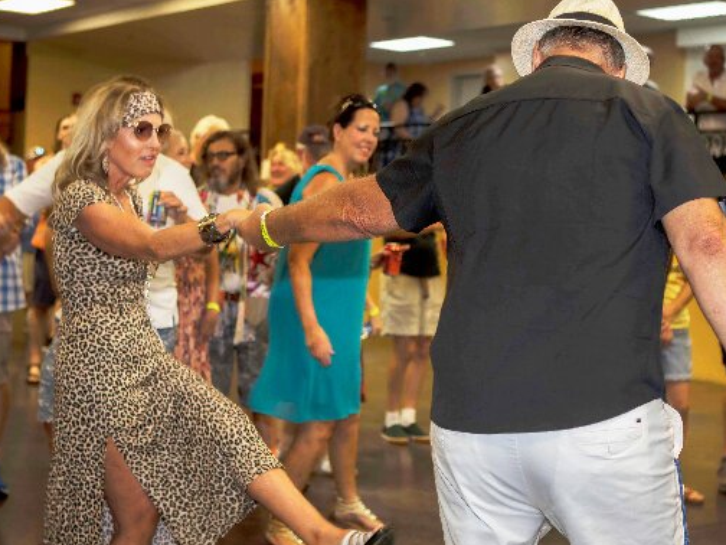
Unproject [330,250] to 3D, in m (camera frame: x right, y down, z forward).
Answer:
(-0.12, -0.08, 4.76)

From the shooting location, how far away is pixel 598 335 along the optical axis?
2.20 meters

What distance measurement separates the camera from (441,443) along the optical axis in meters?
2.38

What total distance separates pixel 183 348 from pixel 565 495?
3.53 meters

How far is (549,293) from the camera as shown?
2219 millimetres

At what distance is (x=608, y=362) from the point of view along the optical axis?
7.22 feet

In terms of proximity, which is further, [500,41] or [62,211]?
[500,41]

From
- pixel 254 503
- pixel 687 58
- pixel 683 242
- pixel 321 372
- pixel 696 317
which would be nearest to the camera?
pixel 683 242

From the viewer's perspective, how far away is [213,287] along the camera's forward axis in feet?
17.6

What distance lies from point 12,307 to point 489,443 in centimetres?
357

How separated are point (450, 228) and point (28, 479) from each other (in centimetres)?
403

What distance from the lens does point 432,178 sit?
241 cm

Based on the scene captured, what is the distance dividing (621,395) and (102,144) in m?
1.74

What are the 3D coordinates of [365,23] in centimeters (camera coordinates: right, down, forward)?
(2, -238, 1261)

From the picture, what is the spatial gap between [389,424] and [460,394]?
16.5 feet

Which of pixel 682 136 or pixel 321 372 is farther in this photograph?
pixel 321 372

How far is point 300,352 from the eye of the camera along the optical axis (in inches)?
187

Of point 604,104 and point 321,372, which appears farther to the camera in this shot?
point 321,372

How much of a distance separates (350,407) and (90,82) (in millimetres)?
15561

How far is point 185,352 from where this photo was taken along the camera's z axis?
556 cm

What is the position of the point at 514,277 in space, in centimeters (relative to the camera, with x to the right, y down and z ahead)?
(26, 1, 225)

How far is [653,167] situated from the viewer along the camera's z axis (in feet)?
7.22

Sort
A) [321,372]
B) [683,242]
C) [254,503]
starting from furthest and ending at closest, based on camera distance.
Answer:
[321,372], [254,503], [683,242]
